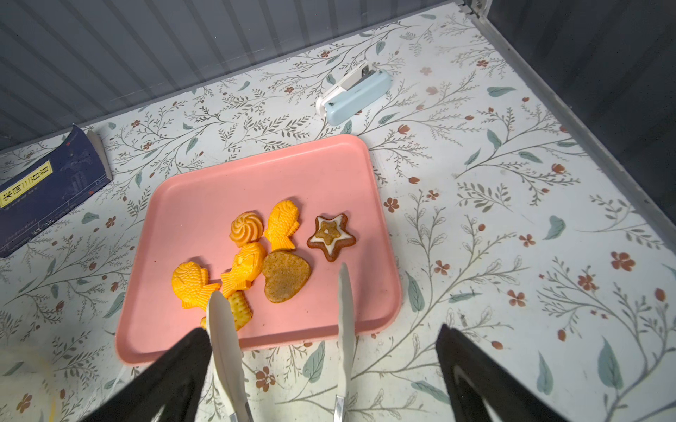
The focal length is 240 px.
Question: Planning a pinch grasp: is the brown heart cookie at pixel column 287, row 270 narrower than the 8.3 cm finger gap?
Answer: yes

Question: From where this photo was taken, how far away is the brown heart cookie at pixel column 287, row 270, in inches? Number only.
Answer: 9.5

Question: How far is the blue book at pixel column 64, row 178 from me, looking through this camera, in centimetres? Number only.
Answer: 37.9

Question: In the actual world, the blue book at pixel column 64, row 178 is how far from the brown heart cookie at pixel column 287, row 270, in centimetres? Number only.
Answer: 41.8

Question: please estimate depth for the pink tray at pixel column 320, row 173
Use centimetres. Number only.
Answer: 30.2

